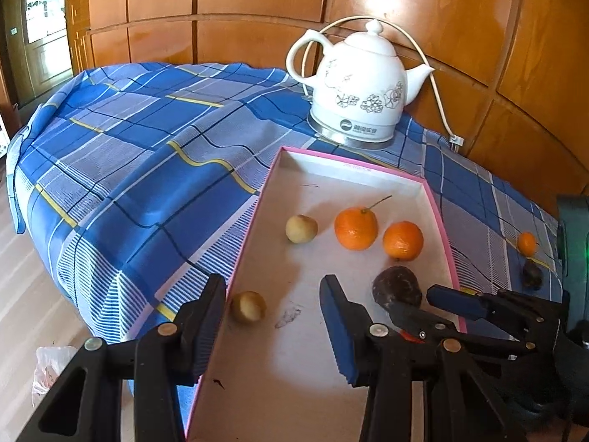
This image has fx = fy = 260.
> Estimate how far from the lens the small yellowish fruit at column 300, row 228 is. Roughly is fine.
22 cm from the camera.
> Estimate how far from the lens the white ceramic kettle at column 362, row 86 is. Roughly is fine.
31 cm from the camera.
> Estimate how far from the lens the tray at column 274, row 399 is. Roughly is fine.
14 cm from the camera.
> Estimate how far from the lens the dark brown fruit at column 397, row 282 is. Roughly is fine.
18 cm from the camera.
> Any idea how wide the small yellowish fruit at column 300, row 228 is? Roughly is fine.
Just about 3 cm.
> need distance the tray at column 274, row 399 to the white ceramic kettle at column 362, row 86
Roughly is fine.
Somewhere around 36 cm.
